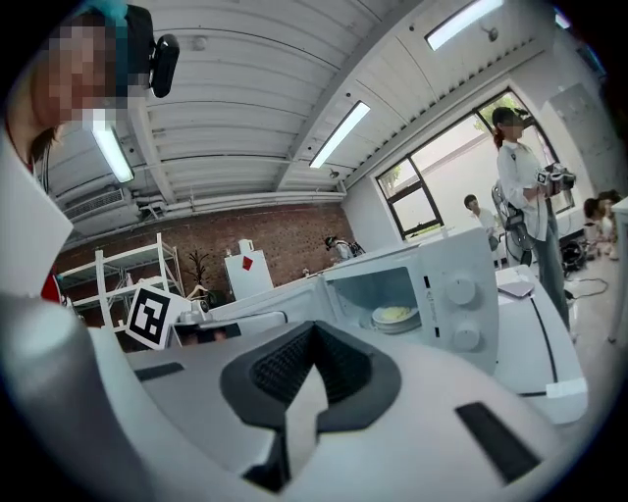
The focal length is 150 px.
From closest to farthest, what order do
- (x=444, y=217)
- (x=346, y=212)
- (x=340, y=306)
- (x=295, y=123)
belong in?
(x=340, y=306), (x=295, y=123), (x=444, y=217), (x=346, y=212)

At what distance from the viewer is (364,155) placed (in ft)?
8.43

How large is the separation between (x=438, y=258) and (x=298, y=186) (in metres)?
3.19

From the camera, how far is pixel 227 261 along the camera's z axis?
1615 millimetres

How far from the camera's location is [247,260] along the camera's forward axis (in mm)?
1737

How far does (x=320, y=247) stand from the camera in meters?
3.03

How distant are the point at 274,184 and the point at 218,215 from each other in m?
1.13

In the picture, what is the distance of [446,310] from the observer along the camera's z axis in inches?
6.00

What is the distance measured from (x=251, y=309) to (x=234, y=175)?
241.1 centimetres

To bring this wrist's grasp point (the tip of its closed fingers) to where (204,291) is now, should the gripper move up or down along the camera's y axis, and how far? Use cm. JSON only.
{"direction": "down", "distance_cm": 49.2}

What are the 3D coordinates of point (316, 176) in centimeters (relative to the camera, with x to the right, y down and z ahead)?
(4.5, -145.8, 286.0)

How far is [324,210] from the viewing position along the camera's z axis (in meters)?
3.38

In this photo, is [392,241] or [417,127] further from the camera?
[392,241]

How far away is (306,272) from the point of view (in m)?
2.68

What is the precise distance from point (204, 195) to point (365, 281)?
2.83 metres

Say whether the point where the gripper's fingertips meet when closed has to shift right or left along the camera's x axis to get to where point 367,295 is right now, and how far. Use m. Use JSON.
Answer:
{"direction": "right", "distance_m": 0.208}

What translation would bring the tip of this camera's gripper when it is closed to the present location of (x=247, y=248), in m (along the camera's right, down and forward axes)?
(-0.879, -0.045, 1.768)

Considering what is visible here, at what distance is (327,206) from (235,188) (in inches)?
79.91

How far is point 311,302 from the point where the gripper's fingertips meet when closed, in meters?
0.32

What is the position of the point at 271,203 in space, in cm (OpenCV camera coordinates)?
(-78.5, -81.6, 258.9)

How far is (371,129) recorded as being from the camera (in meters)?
1.93

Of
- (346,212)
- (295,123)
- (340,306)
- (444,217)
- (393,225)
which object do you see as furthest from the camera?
(346,212)

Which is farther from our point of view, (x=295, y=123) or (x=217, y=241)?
(x=217, y=241)

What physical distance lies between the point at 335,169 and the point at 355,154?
0.50m

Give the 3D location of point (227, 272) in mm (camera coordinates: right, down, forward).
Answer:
(-1043, 290, 1614)

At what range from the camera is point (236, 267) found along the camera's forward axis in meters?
1.66

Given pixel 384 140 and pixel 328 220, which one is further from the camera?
pixel 328 220
